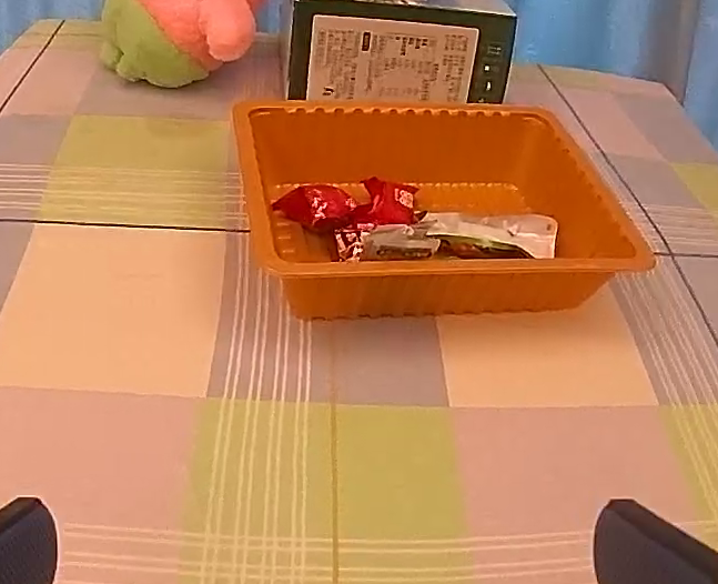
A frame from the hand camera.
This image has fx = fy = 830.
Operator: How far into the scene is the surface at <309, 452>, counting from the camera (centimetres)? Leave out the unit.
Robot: 45.9
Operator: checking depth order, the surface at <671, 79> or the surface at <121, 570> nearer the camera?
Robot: surface at <121, 570>
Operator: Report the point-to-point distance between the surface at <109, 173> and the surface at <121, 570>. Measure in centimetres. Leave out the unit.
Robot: 37.6
